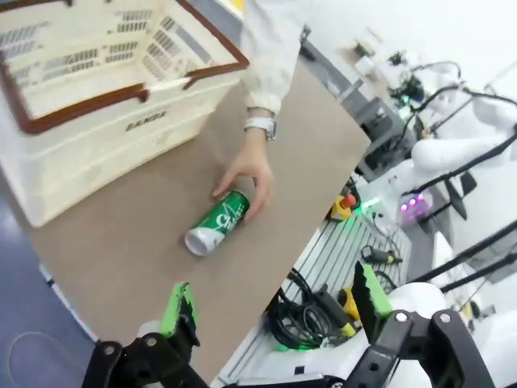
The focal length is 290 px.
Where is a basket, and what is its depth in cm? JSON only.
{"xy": [111, 82], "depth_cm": 52.4}
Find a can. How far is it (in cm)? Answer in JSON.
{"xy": [207, 234], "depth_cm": 44.6}
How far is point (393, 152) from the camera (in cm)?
274.2
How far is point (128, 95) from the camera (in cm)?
28.1
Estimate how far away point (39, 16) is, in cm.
27.8
